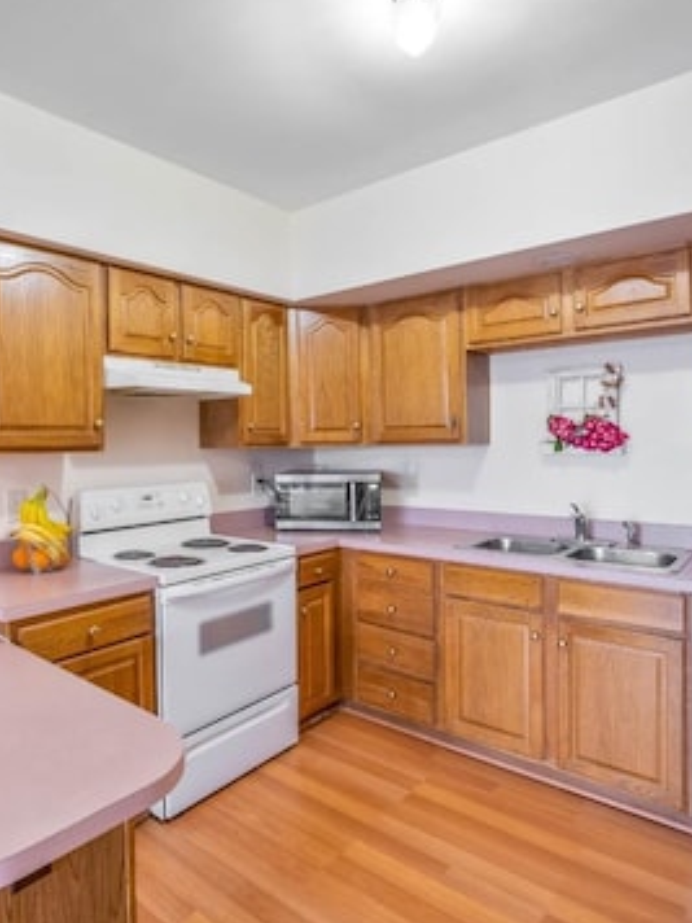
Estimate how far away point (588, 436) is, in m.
2.678
